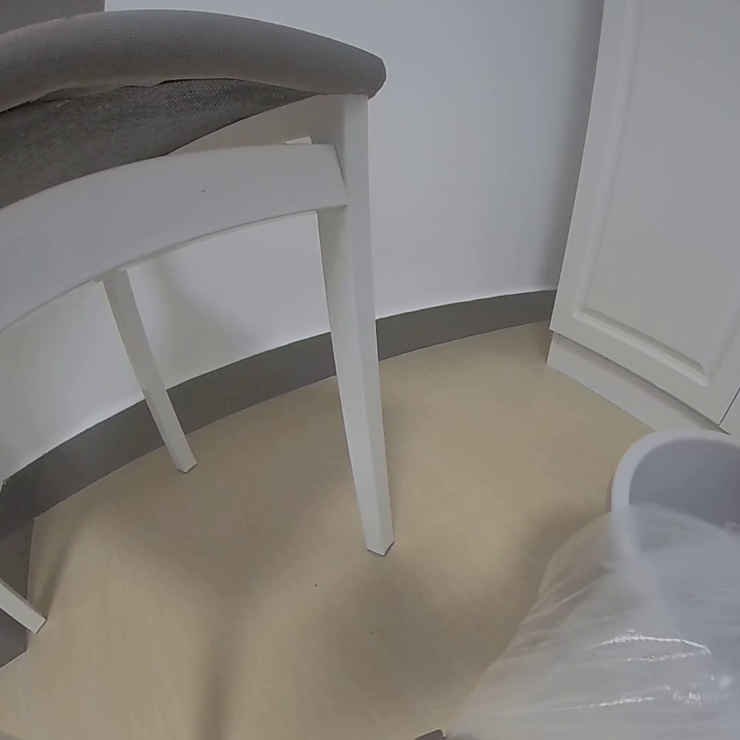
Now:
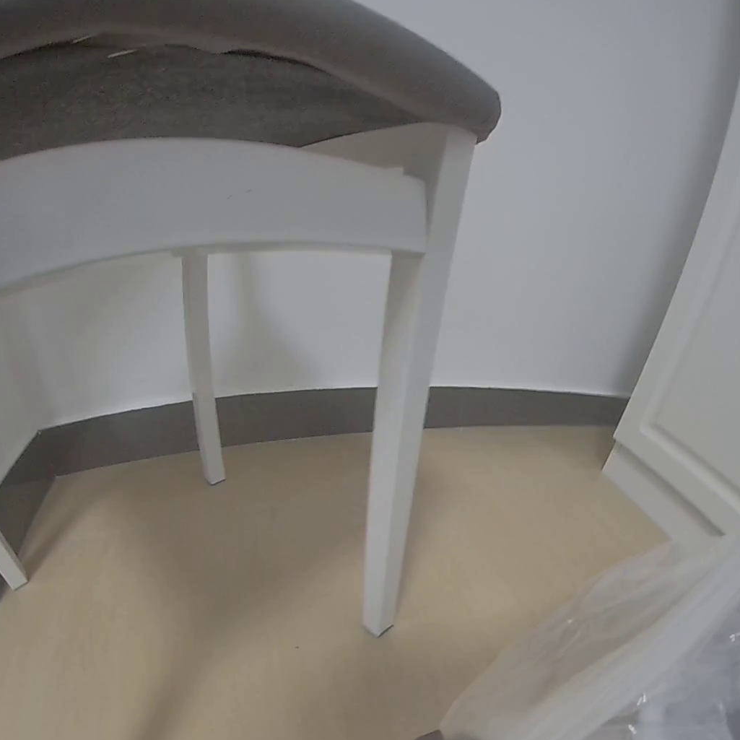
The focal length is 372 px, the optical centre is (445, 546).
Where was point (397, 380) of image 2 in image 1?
[347, 321]
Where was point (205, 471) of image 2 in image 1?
[175, 462]
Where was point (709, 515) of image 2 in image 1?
[655, 381]
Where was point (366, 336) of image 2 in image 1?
[291, 291]
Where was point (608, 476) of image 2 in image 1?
[553, 367]
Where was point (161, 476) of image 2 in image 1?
[137, 482]
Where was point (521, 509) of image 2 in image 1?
[480, 414]
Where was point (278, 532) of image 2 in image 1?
[264, 494]
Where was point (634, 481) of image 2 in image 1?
[578, 365]
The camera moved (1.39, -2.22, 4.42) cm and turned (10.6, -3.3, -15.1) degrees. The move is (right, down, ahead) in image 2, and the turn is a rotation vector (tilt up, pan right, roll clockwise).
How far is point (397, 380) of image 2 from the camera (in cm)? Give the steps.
Same point in image 1: (347, 321)
Lens distortion: too large to triangulate
Depth by eye: about 21.9 cm
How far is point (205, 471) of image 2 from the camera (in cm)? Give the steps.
Same point in image 1: (175, 462)
Lens distortion: too large to triangulate
Depth by eye: about 51.7 cm
